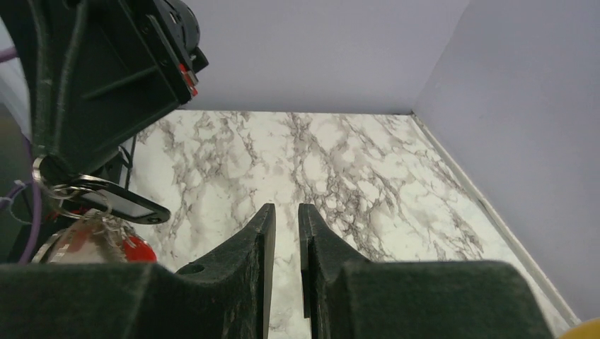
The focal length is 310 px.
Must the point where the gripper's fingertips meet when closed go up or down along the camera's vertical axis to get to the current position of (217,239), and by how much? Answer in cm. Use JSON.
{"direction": "down", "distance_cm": 9.1}

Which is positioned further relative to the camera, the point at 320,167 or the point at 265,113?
the point at 265,113

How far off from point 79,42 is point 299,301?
0.413 metres

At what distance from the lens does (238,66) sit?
703 mm

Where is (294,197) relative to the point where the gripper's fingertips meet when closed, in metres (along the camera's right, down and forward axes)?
(-0.007, 0.031, 0.436)

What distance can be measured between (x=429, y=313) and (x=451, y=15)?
884 millimetres

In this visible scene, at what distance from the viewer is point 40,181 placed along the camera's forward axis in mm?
114

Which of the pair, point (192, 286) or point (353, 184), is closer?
point (192, 286)

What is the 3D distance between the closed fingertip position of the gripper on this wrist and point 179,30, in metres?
0.166

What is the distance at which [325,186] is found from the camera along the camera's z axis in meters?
0.621

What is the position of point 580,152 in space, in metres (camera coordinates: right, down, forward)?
(0.476, -0.032, 0.518)

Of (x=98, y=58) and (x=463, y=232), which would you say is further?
(x=463, y=232)

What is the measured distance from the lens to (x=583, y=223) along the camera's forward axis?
52.0cm

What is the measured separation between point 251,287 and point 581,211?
0.668m

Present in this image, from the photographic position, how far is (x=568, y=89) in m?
0.531

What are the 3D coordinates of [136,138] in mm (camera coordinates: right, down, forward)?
(-331, -66, 607)

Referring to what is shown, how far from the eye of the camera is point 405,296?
32mm

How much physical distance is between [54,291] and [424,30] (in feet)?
2.848

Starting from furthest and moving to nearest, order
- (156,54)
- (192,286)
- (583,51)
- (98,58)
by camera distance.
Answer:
(583,51) > (156,54) > (98,58) > (192,286)

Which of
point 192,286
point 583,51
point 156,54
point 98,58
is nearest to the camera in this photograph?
point 192,286

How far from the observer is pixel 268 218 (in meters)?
0.120

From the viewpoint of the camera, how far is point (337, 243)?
9.5cm

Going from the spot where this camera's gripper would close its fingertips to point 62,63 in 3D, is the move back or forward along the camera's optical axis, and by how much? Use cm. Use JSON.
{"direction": "back", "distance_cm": 2.3}

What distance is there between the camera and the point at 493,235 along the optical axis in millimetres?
622

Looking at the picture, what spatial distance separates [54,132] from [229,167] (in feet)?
1.608

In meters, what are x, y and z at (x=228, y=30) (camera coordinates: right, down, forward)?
(-0.155, -0.296, 0.640)

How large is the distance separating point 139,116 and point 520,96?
70.8 cm
